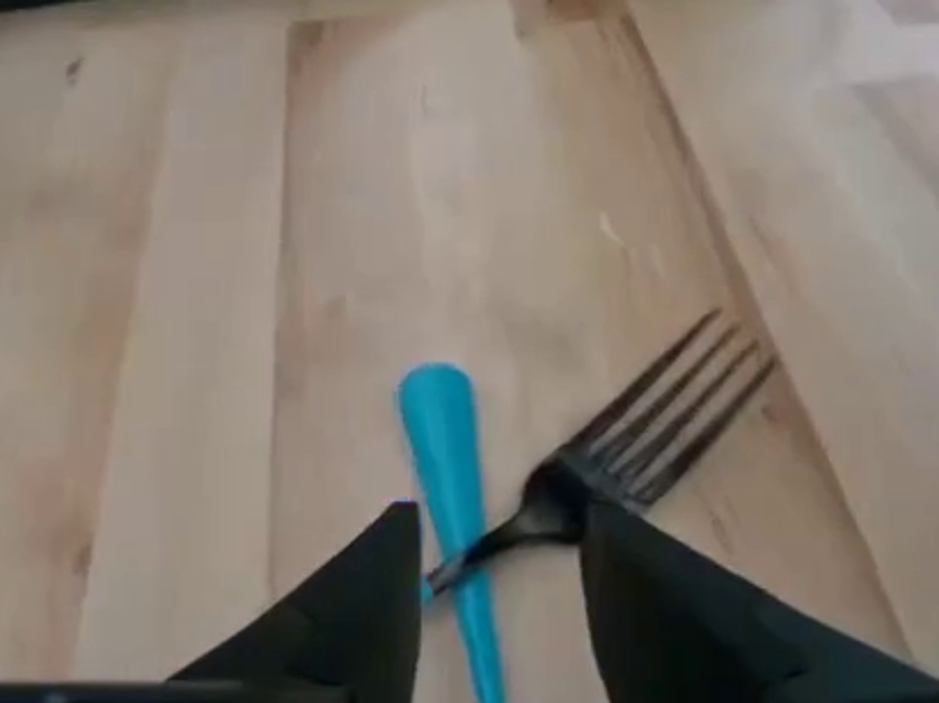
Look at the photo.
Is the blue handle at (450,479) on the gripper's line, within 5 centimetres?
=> Yes
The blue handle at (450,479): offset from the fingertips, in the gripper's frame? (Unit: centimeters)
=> Move 0.8 centimetres to the left, 2.8 centimetres down and 7.1 centimetres forward.
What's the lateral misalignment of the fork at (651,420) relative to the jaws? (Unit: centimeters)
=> Close to 4.4 centimetres to the right.
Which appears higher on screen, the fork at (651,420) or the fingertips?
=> The fork at (651,420) is higher in the camera image.
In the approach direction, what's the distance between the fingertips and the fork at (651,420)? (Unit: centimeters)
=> That'd be 8.3 centimetres.
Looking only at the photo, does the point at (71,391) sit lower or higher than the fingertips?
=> In the photo, the point at (71,391) appears higher than the fingertips.
